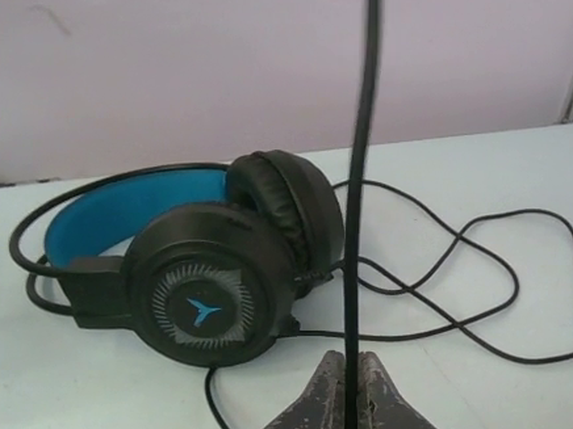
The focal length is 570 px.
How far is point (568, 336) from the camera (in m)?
0.400
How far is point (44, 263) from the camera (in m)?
0.409
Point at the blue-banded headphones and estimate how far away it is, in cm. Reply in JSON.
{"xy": [234, 227], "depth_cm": 30.7}
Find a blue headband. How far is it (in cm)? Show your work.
Location: (117, 207)
Opposite edges: (43, 242), (210, 169)
Size in the image = √((210 − 43)² + (242 − 169)²) = 182 px
Real size ≈ 13.8 cm
Distance from the camera = focal length × real size / size in the image = 570 × 13.8 / 182 = 43.2 cm
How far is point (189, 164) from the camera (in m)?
0.461
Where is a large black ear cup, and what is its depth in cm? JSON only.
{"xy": [276, 184], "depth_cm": 35.0}
